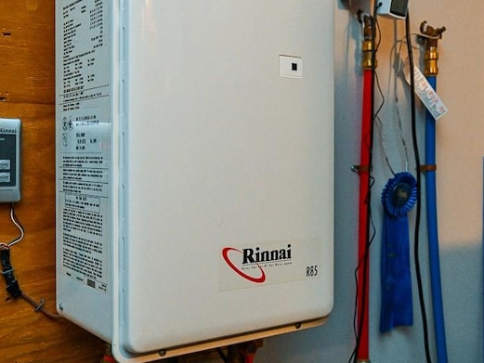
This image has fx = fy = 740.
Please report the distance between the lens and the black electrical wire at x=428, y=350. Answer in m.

approx. 1.46 m

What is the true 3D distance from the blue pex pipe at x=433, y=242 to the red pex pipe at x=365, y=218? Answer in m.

approx. 0.21 m

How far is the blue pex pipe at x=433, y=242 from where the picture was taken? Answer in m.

approx. 1.46 m

